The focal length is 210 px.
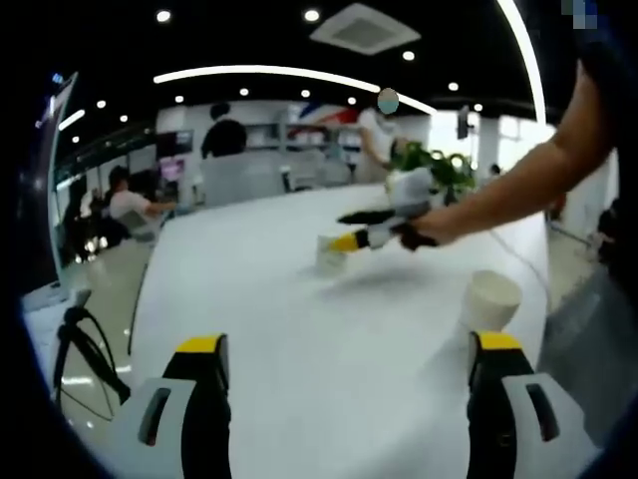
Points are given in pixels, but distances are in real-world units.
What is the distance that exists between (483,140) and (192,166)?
20.358 ft

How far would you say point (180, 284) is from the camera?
351 millimetres

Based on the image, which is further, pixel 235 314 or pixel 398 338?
pixel 235 314

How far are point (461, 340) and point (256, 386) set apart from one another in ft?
0.851

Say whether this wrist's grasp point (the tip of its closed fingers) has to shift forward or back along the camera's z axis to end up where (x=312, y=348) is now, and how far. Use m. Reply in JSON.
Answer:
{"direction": "forward", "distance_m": 0.127}

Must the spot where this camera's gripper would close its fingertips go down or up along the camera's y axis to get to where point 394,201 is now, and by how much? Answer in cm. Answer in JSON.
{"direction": "up", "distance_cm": 12.2}

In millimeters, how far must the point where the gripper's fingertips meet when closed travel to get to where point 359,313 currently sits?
201

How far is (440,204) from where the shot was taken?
0.870 metres

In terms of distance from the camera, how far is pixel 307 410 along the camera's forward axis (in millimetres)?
170

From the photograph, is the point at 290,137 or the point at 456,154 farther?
the point at 290,137

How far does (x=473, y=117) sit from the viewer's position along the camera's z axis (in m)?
4.027

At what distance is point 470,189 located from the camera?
2.576 feet

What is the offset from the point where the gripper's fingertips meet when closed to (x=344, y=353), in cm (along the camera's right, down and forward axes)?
(0.8, 8.8, 12.1)

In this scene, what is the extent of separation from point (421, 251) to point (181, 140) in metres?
3.034

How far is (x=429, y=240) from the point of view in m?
0.359

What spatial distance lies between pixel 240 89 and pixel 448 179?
5263 millimetres

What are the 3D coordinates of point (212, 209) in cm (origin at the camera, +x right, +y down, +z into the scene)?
(-63.5, -18.0, 91.5)

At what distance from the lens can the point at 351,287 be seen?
377 millimetres

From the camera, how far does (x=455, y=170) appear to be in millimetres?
756

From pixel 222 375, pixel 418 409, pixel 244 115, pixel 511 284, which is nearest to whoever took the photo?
pixel 222 375

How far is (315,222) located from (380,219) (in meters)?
0.334

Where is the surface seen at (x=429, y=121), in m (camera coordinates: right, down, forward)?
(2.546, -3.528, 4.928)

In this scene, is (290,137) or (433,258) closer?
(433,258)

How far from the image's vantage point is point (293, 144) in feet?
16.353

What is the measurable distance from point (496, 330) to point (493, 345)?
143mm

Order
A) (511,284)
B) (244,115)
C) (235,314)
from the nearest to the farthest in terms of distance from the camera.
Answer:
(511,284) → (235,314) → (244,115)

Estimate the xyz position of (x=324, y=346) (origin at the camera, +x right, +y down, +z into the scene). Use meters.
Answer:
(-0.020, 0.133, 0.255)
